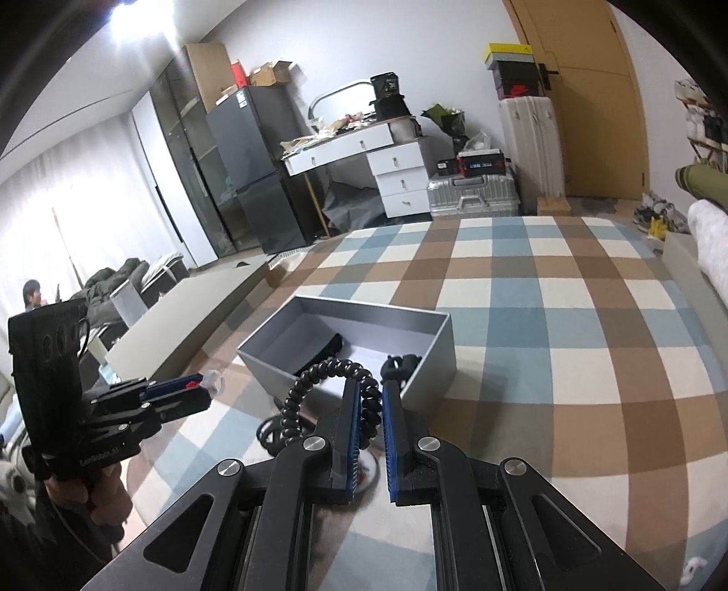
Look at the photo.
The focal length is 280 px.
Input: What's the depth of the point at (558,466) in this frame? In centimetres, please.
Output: Around 14.2 centimetres.
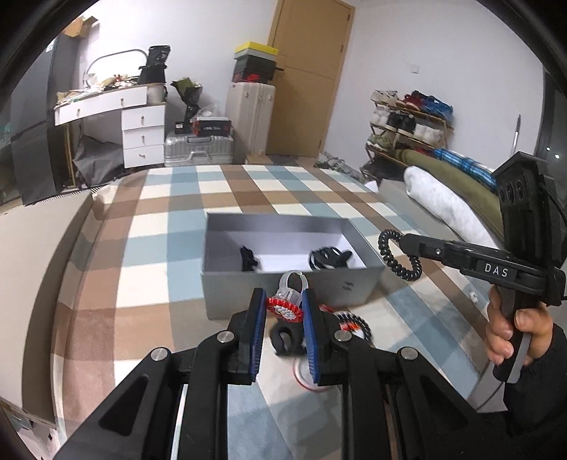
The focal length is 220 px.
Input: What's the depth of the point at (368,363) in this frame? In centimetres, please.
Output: Around 6.1 centimetres.
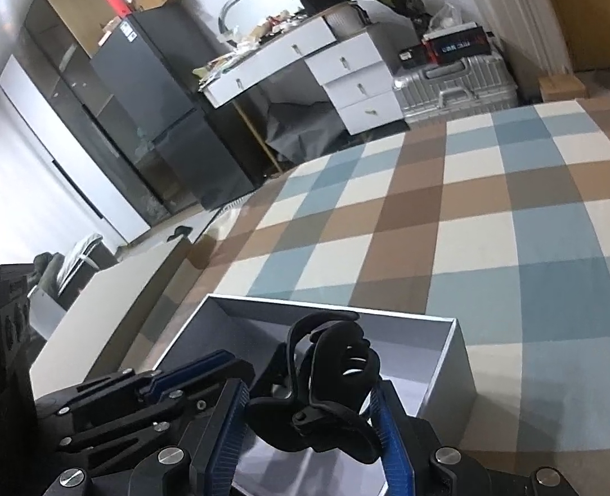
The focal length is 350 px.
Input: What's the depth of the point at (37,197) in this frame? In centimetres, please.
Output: Around 254.4 centimetres.
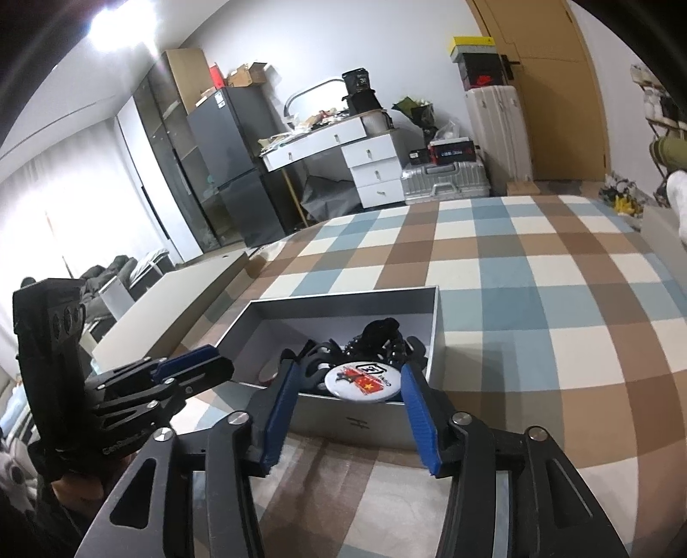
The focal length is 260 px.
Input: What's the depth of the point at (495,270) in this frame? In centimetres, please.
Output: Around 27.4 centimetres.
